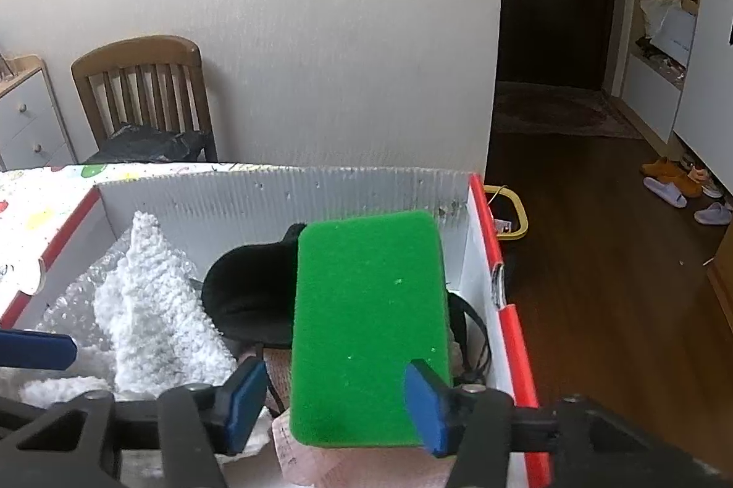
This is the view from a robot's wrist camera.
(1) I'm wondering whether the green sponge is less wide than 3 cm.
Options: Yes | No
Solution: No
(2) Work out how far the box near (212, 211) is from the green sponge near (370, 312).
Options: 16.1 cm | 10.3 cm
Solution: 16.1 cm
